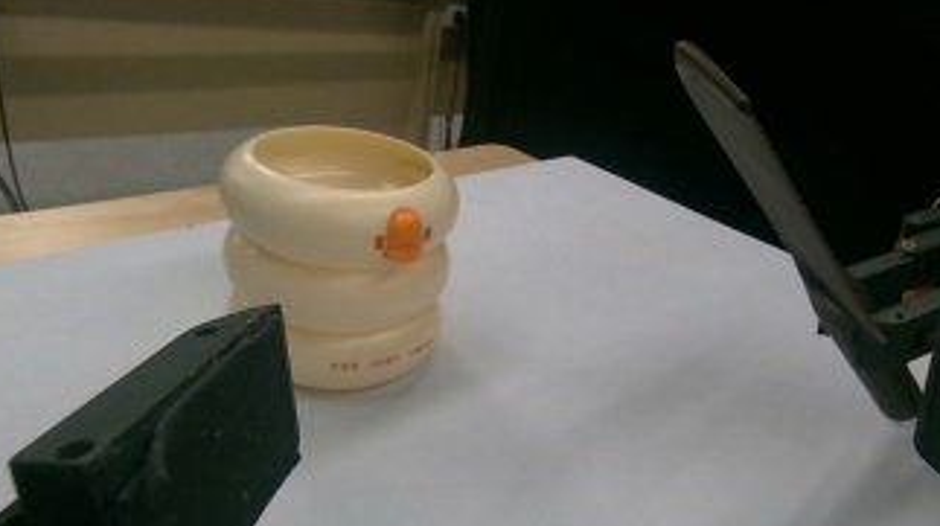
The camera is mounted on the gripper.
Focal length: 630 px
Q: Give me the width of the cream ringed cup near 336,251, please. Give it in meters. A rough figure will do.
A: 0.10
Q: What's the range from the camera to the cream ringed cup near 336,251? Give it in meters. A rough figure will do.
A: 0.25
